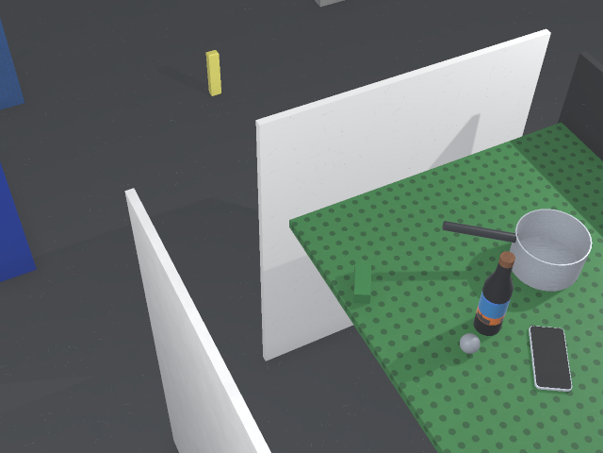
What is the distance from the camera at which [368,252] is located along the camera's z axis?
2000 millimetres

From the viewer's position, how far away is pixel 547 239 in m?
2.032

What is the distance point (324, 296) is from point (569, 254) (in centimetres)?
87.1

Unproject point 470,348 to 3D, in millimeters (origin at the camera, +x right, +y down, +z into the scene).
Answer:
(356, 257, 1787)

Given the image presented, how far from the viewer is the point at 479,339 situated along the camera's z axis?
1.805 m

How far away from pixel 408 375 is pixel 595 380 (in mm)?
392

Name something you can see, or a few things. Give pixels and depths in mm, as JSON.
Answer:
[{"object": "pot", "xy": [545, 243], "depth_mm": 2021}, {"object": "phone", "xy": [549, 359], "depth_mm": 1799}]

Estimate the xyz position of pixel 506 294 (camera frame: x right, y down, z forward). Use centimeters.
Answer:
(42.1, 14.0, 174.3)

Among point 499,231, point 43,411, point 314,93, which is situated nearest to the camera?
point 499,231

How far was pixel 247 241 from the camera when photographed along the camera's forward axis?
309.6 cm

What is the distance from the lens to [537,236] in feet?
6.679

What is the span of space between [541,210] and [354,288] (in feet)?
1.572

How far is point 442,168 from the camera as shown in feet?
7.199

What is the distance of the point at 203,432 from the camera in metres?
1.897

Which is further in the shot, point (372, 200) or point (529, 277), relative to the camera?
point (372, 200)

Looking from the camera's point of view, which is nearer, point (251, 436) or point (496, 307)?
point (251, 436)

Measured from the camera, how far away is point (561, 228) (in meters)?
1.999

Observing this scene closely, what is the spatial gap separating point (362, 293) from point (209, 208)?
1.427 metres
